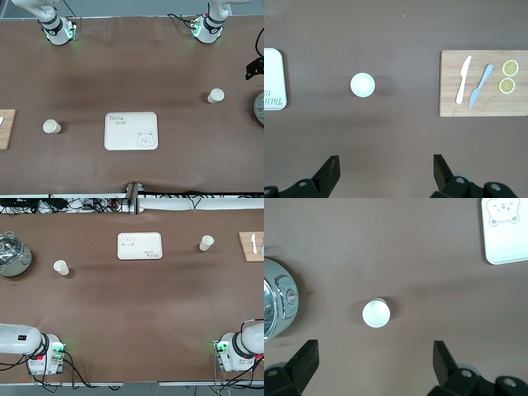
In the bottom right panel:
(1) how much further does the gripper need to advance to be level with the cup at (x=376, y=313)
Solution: 374 mm
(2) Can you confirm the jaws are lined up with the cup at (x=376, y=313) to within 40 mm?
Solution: nope
